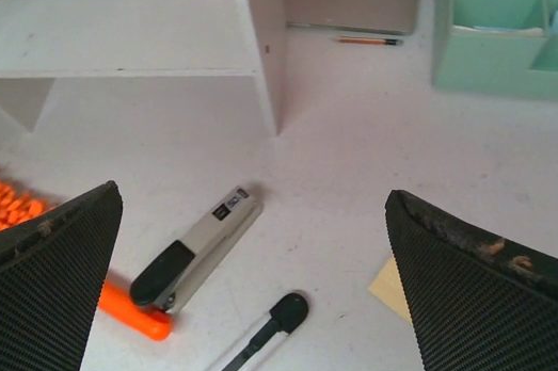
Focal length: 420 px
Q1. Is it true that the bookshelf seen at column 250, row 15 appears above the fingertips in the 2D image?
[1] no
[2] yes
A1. [2]

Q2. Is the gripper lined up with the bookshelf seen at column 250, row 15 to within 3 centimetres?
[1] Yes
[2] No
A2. [2]

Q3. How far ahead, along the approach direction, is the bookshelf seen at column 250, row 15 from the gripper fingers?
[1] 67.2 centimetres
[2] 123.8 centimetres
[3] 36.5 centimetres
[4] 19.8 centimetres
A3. [4]

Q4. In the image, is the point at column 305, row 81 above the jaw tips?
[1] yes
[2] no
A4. [1]

